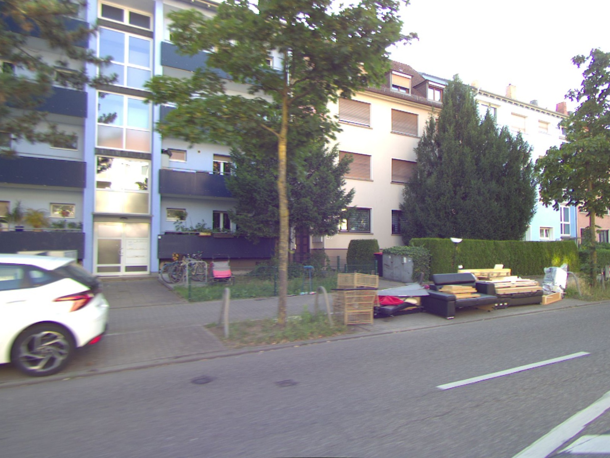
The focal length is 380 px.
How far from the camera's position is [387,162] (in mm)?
22692

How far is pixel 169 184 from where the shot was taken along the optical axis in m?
16.9

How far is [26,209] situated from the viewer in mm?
15536

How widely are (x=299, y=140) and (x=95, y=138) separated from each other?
12.9 metres

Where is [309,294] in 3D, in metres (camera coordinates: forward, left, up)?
(11.29, -0.14, -1.88)

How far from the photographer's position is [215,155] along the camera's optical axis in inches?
760

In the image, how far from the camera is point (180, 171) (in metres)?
17.2

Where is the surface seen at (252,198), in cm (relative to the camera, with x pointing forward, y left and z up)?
(1418, 195, 110)

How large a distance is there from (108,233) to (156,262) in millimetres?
2435

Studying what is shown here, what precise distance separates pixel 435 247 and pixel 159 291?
10.2 m

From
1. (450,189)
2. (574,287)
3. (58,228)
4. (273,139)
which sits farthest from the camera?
(450,189)

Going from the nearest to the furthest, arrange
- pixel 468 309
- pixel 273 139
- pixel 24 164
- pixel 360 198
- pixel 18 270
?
pixel 18 270, pixel 273 139, pixel 468 309, pixel 24 164, pixel 360 198

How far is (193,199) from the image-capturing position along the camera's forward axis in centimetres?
1849

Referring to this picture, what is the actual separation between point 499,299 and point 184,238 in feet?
42.7

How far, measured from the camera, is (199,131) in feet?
19.8

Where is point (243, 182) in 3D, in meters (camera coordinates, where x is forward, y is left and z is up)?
(13.54, 2.20, 1.59)

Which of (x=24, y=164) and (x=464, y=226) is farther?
(x=464, y=226)

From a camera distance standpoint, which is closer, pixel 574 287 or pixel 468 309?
pixel 468 309

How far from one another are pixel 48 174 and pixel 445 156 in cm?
1783

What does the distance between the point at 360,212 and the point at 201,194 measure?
9.07m

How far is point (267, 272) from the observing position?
15.3 m

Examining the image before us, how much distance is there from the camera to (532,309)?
9147 millimetres

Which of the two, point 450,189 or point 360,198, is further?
point 360,198
